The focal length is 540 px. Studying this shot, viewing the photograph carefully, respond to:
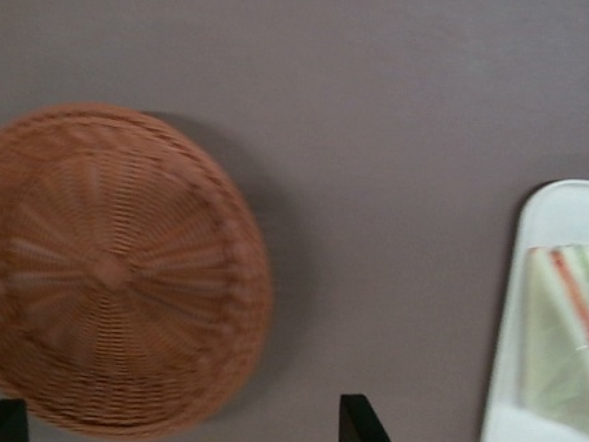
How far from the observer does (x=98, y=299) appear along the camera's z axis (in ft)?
1.58

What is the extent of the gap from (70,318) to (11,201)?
0.12m

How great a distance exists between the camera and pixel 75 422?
0.46 m

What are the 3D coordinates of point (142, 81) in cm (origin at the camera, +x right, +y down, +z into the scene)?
(-13.0, -11.9, 44.7)

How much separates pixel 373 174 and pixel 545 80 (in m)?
0.15

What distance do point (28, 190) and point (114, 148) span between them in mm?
97

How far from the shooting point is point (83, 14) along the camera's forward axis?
43.9 centimetres

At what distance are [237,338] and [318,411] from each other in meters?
0.12

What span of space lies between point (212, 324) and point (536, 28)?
0.35 metres

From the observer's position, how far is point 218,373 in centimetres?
45.2

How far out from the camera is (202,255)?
46.0cm

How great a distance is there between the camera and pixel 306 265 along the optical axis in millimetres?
470

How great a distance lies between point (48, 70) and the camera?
0.45 meters

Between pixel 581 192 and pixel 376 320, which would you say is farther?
pixel 376 320

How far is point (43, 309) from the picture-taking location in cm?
48.8

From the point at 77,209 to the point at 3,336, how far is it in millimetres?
141

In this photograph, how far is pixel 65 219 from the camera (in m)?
0.47

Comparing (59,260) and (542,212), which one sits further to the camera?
(59,260)

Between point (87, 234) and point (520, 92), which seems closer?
point (520, 92)

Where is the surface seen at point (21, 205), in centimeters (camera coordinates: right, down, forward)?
(-24.9, -1.4, 46.7)

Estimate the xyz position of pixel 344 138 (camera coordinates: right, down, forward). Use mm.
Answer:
(40, -68, 443)
